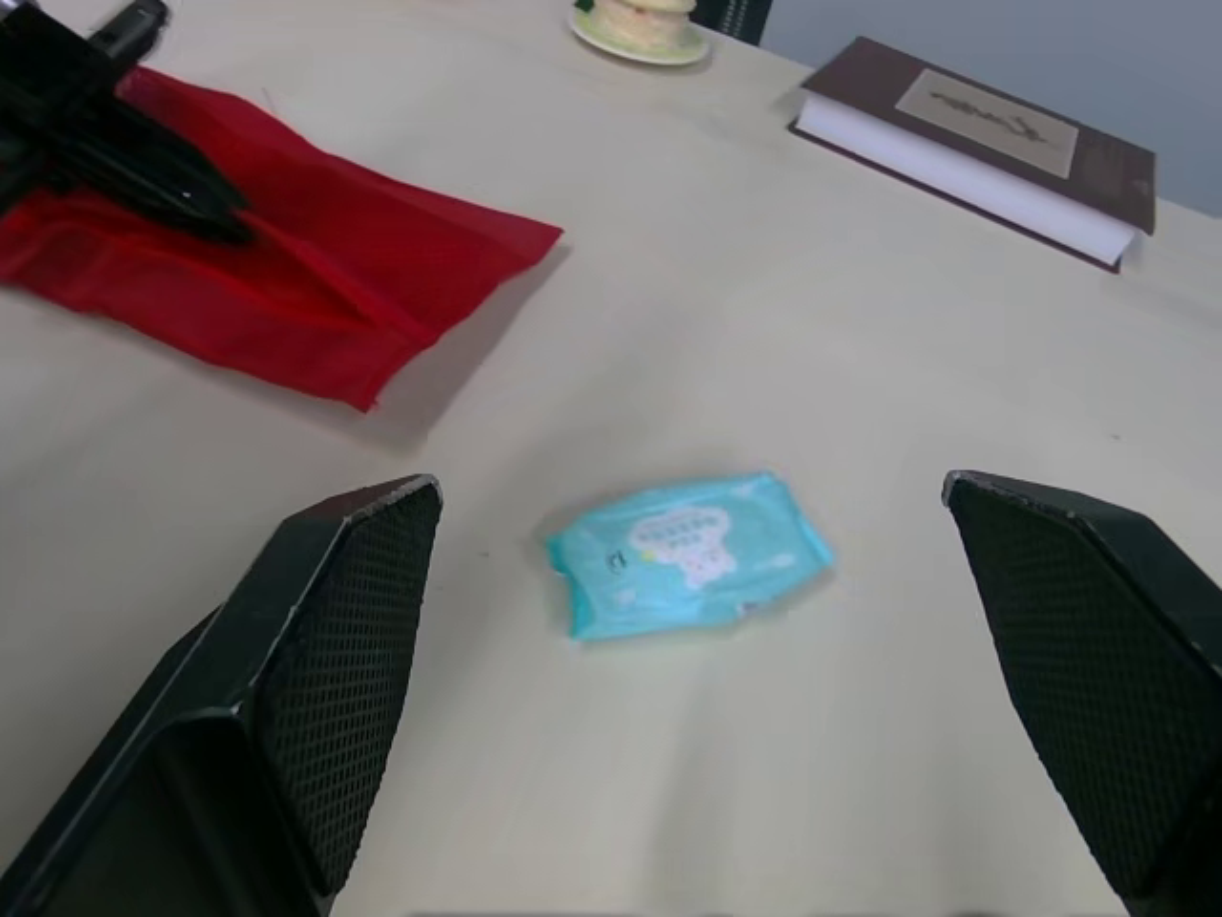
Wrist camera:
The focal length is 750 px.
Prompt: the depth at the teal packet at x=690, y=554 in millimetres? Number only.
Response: 258

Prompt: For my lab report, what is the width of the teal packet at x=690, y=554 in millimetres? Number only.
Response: 51

